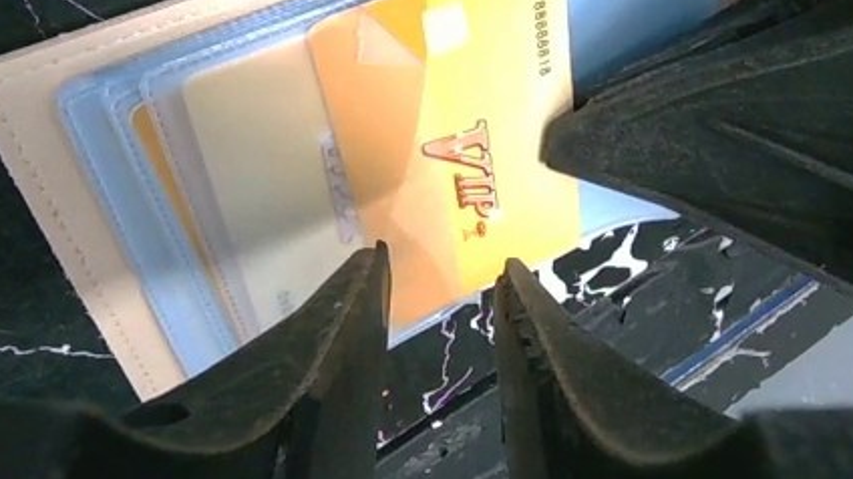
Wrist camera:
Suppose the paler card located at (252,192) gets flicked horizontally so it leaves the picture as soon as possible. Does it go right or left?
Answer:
Left.
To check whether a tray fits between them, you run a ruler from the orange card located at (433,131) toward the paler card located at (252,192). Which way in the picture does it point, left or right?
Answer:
Left.
